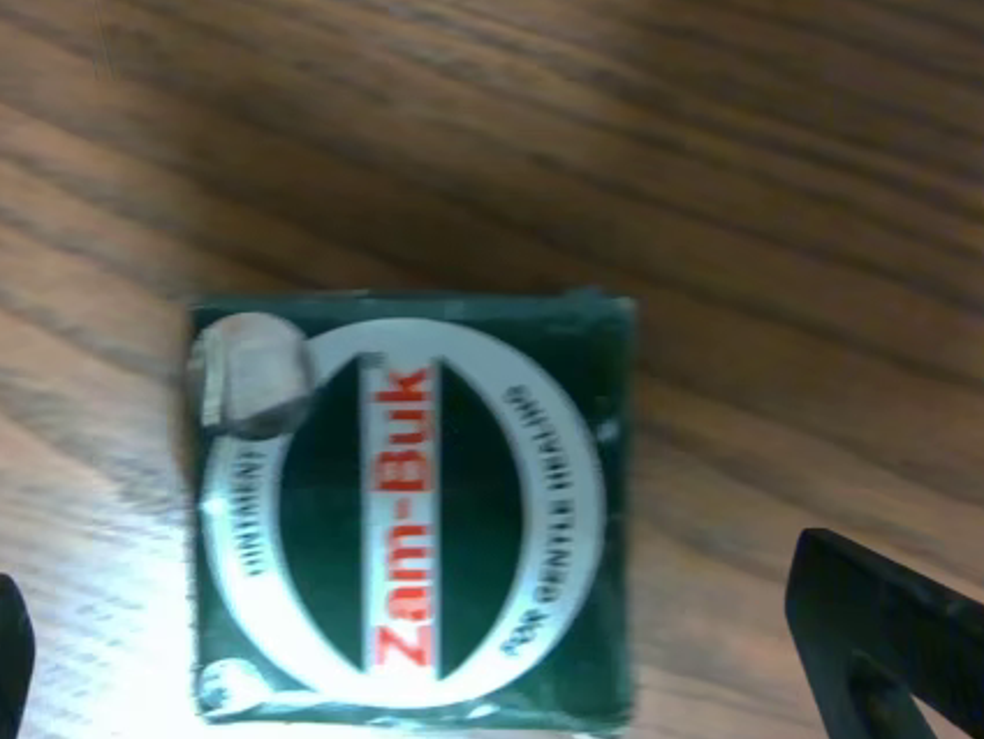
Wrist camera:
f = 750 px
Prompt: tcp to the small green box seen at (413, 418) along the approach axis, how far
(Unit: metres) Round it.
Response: 0.02 m

